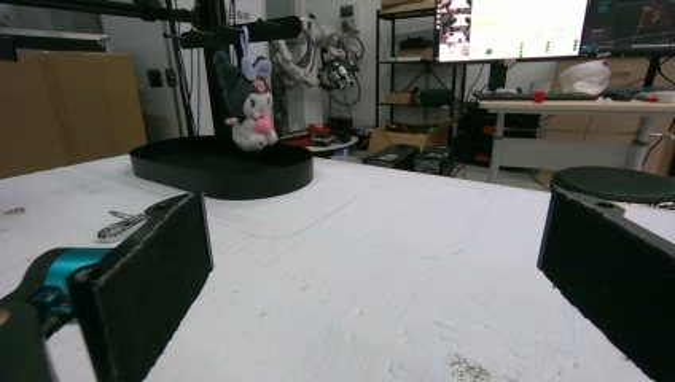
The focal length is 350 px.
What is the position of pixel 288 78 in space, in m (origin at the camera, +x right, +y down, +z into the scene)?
(-0.395, -0.909, 2.815)

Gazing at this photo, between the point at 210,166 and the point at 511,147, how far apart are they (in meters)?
1.606

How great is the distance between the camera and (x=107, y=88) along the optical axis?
65.78 inches

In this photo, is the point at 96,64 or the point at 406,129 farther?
the point at 406,129

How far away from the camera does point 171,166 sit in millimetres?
416

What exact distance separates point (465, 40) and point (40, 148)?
195.1 centimetres

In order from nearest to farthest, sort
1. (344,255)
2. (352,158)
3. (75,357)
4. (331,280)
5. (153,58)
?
(75,357) → (331,280) → (344,255) → (153,58) → (352,158)

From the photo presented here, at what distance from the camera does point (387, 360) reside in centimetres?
16.9

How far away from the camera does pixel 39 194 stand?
0.418 meters

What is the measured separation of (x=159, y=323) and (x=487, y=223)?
11.67 inches

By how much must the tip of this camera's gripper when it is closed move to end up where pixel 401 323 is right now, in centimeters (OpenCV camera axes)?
(2.7, 6.8, 8.1)

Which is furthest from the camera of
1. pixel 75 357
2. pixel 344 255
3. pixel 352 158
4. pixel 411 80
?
pixel 411 80

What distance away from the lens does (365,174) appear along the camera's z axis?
18.38 inches

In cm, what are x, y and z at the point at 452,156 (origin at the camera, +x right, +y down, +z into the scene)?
(64.2, -18.7, 192.5)

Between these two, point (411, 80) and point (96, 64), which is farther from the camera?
point (411, 80)

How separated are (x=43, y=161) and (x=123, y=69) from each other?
1.852 ft

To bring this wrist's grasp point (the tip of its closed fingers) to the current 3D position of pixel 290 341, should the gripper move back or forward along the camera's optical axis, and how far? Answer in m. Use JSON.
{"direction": "forward", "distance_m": 0.071}

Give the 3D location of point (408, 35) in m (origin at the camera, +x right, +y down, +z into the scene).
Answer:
(0.639, -1.396, 3.114)

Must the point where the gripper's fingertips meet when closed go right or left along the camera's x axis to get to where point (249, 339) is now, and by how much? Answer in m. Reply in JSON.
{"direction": "left", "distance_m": 0.056}

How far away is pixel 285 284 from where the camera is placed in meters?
0.232

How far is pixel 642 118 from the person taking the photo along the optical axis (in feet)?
4.741

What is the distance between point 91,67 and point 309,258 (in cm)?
185.9

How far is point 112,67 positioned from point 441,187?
1.853 metres

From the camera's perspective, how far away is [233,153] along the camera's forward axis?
0.575 meters

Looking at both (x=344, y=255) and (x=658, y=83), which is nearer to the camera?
(x=344, y=255)

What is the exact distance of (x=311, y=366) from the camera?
167mm

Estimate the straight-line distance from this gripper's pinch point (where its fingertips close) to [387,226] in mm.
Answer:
203
